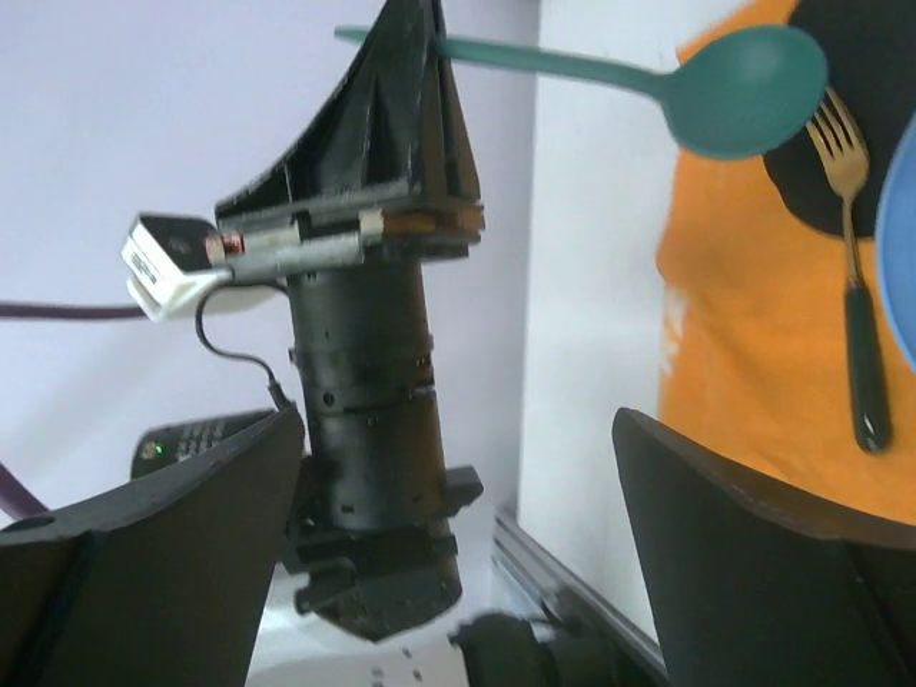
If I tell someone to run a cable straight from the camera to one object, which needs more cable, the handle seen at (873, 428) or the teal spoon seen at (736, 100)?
the handle
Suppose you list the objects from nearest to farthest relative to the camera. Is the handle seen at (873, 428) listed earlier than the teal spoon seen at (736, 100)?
no
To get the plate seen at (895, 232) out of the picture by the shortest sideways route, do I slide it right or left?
right
